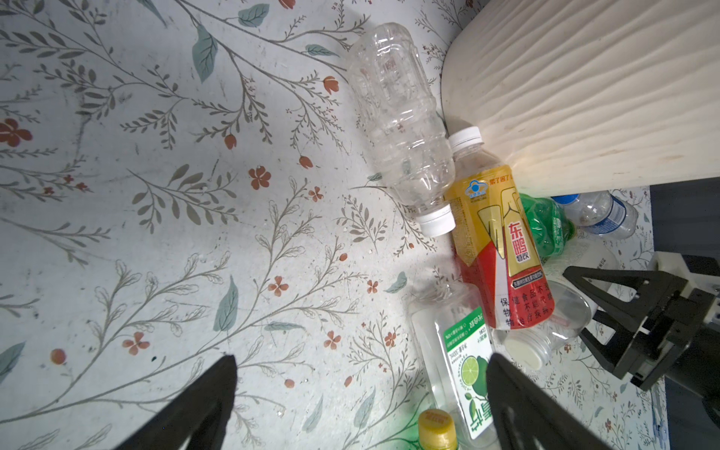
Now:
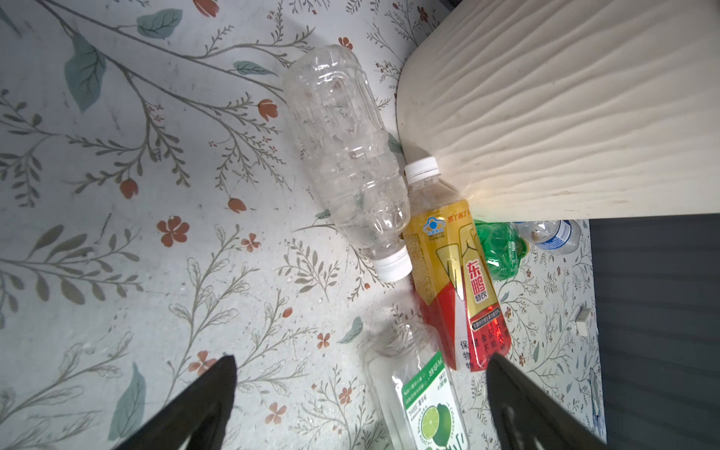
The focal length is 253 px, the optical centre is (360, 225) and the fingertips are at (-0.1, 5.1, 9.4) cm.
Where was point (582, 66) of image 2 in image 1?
[630, 19]
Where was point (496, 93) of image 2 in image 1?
[542, 57]
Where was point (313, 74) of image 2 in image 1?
[373, 48]
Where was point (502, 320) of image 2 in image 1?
[545, 283]
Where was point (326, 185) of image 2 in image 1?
[380, 146]
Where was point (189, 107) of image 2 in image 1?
[272, 81]
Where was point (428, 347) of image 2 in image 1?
[468, 302]
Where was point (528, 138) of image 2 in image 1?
[574, 98]
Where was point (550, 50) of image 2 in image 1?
[598, 8]
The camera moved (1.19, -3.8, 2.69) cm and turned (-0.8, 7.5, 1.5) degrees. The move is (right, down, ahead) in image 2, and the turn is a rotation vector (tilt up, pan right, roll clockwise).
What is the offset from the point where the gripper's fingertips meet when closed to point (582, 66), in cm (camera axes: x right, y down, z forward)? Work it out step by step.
In image 1: (630, 19)
Lens distortion: small, but non-square pixels can throw off triangulation
Depth by eye ~ 14.3 cm
Right of the camera ~ 12.6 cm
Down from the camera ~ -8.4 cm
Offset = (right, down, depth) - fingertips = (12.6, -8.4, 14.3) - (-0.1, 5.1, 9.4) = (12.7, -13.5, 4.9) cm
Between the fingers? no
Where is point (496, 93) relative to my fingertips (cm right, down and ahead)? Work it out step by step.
In image 1: (542, 57)
Lens distortion: small, but non-square pixels can throw off triangulation
Depth by eye ~ 18.5 cm
Right of the camera ~ 10.0 cm
Down from the camera ~ -9.1 cm
Offset = (right, down, depth) - fingertips = (10.0, -9.1, 18.5) - (-0.1, 5.1, 9.4) = (10.1, -14.2, 9.1) cm
Between the fingers? no
